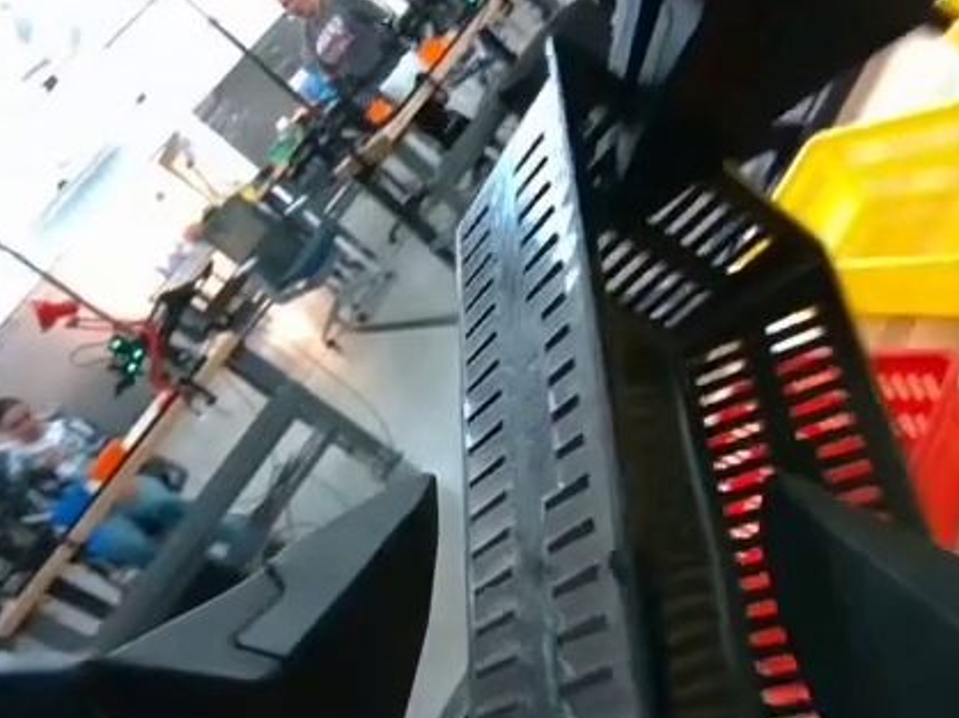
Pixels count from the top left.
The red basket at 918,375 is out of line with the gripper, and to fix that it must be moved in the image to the left.
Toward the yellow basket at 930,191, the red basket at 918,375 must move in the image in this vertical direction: up.
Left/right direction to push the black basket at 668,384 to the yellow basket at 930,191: right.
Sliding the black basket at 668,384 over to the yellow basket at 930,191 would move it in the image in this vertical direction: up.
